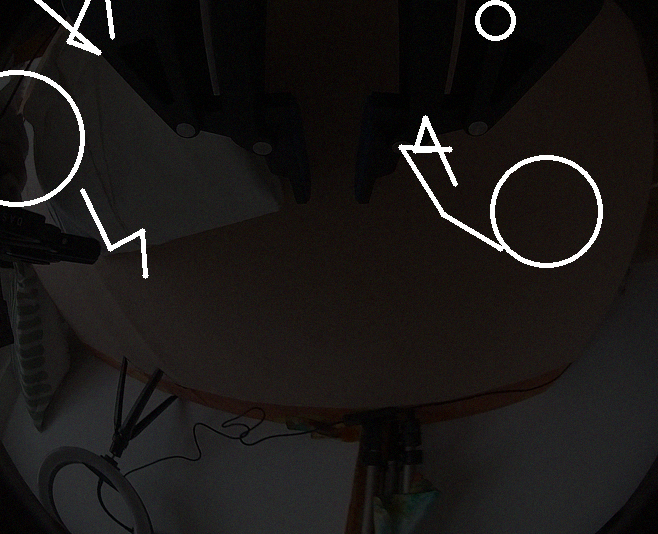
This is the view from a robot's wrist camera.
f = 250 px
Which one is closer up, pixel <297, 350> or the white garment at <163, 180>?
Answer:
the white garment at <163, 180>
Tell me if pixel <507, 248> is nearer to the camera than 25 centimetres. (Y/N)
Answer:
Y
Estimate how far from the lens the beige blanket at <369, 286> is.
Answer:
16.2 centimetres
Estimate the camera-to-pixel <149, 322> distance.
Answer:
23.0 centimetres
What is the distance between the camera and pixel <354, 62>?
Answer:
9.0 centimetres
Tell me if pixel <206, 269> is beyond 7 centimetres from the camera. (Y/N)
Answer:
Y
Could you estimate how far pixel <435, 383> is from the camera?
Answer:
22.8 centimetres
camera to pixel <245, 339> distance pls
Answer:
21.3 centimetres
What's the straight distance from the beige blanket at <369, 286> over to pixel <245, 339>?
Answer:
12.8 centimetres
